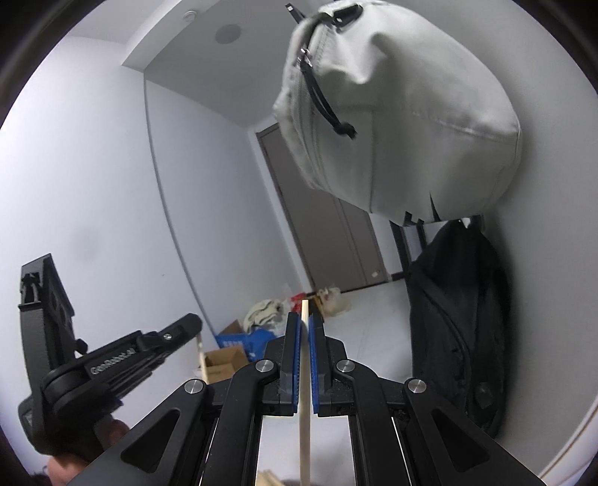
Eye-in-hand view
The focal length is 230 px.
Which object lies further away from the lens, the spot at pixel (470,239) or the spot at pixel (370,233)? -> The spot at pixel (370,233) is the farther one.
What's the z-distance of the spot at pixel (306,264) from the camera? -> It's about 8.3 feet away.
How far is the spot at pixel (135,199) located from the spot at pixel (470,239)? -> The distance is about 4.6 feet.
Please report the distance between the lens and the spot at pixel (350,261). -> I'd estimate 7.7 feet.
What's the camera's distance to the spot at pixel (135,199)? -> Close to 3.2 feet.
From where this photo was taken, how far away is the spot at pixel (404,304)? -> About 5.3 feet from the camera.
